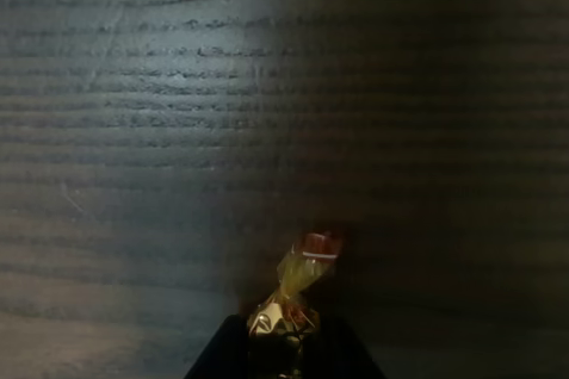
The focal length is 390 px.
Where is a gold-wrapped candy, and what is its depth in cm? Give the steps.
Location: (284, 323)
Edges: (254, 312), (319, 323)
Size in the image = √((319 - 254)² + (323 - 312)²) = 66 px
True size ≈ 1.4 cm
Depth = focal length · true size / size in the image = 390 · 1.4 / 66 = 8.3 cm
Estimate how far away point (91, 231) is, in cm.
9.4
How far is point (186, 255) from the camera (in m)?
0.095
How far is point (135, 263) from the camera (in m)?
0.096
